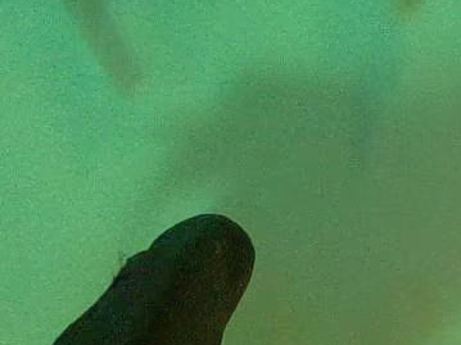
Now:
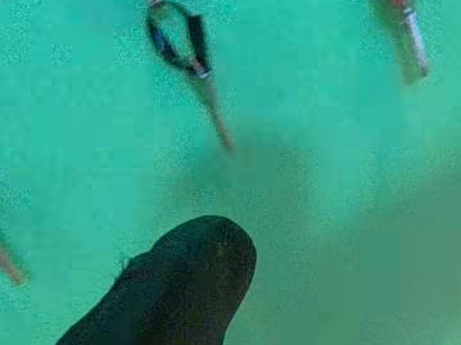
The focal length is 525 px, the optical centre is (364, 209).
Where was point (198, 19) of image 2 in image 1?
out of view
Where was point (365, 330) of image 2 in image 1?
out of view
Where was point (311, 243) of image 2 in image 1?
[302, 242]
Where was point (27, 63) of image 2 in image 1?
out of view
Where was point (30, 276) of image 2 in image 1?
out of view
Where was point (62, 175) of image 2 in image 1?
out of view
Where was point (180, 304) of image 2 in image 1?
on the gripper
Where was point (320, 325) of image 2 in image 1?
out of view
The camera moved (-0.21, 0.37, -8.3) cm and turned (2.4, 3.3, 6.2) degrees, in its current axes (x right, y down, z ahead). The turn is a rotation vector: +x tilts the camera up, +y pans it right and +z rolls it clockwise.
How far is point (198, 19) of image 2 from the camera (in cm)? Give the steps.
Match in image 1: out of view, so can't triangulate
Depth by eye ≈ 18.0 cm
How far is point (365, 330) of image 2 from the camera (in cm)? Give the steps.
Match in image 1: out of view, so can't triangulate
Depth by eye ≈ 28.0 cm
